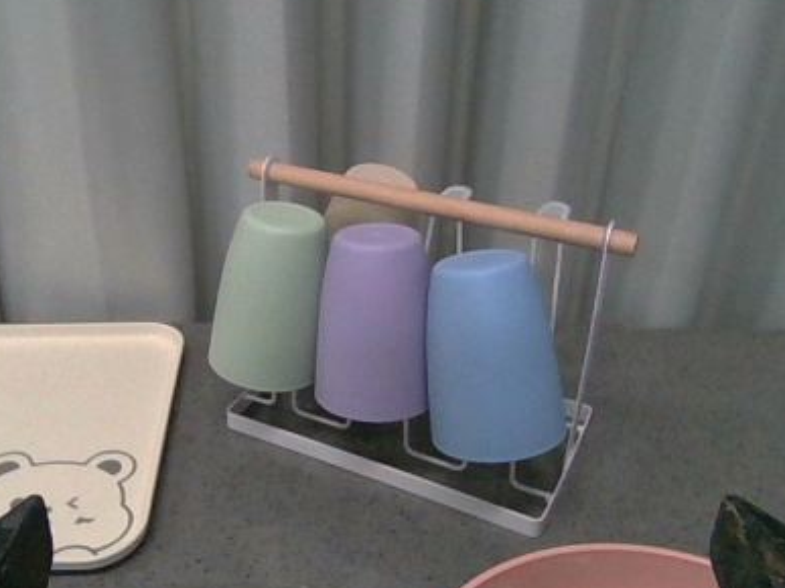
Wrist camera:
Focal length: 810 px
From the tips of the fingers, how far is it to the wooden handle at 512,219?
42.3 cm.
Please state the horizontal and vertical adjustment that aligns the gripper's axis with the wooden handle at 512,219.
Right by 12.1 cm / down by 11.6 cm.
